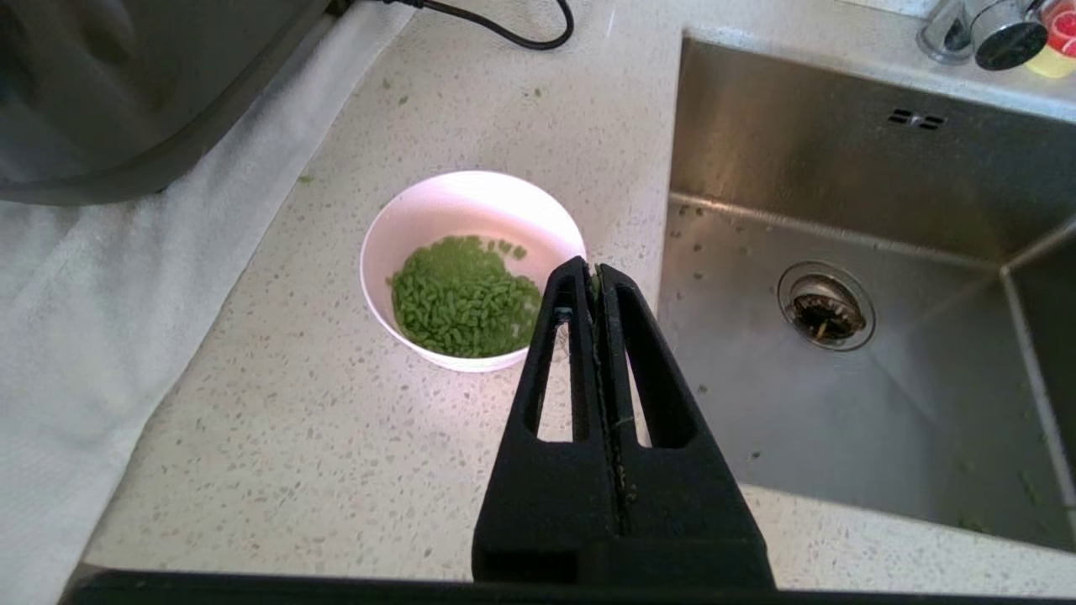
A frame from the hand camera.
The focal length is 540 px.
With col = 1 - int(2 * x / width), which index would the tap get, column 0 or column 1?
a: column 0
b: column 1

a

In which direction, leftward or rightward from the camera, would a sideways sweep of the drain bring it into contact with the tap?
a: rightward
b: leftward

a

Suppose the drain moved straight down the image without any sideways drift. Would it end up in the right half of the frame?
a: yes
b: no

a

